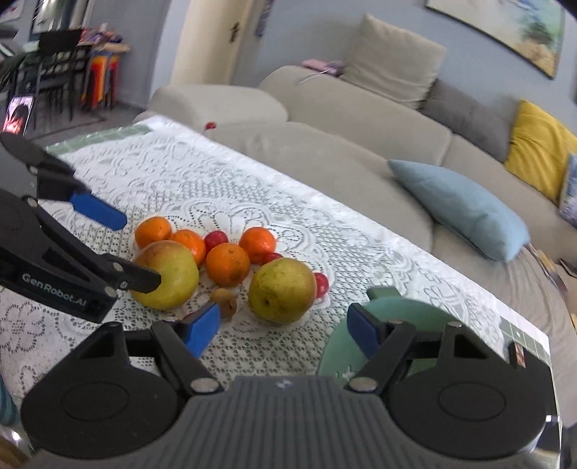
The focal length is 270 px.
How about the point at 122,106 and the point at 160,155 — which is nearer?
the point at 160,155

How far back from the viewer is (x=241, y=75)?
254.3 centimetres

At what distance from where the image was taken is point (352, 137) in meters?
1.141

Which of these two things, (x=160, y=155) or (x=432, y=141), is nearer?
(x=160, y=155)

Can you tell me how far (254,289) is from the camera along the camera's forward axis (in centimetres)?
24.3

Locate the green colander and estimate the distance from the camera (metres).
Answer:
[421, 312], 0.216 metres

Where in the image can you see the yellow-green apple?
(281, 290)

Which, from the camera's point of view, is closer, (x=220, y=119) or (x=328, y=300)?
(x=328, y=300)

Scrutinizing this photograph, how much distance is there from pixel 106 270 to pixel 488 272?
72.0 cm

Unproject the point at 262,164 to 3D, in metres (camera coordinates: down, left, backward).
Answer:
(-0.179, 0.052, -0.599)

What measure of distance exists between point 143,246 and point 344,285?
0.816 feet

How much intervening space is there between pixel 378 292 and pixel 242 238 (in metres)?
0.168

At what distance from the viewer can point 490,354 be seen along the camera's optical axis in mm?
59

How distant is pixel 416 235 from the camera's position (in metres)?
0.581

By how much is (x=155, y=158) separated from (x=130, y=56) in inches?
93.77

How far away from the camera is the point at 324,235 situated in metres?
0.425

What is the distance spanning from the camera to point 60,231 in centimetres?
10.3

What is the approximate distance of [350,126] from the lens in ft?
3.730

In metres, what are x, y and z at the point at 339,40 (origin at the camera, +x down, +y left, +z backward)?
(-1.110, -0.299, -1.156)
